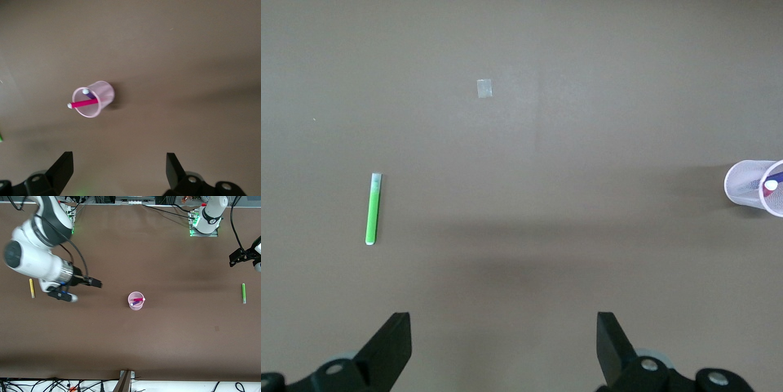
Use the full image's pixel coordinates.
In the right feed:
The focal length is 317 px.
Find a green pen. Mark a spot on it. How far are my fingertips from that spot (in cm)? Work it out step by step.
Where the fingertips would meet: at (504, 319), depth ≈ 16.4 cm
Green pen: at (373, 209), depth ≈ 56.8 cm
Ahead = object depth - fingertip depth = 56.8 - 16.4 = 40.4 cm
Right of the fingertips ≈ -26.1 cm
Down from the fingertips ≈ -4.4 cm
Total distance = sqrt(ahead^2 + right^2 + down^2) = sqrt(40.4^2 + (-26.1)^2 + (-4.4)^2) = 48.3 cm
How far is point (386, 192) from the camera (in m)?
0.569
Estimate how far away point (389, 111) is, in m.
0.548
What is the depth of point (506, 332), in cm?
60.9
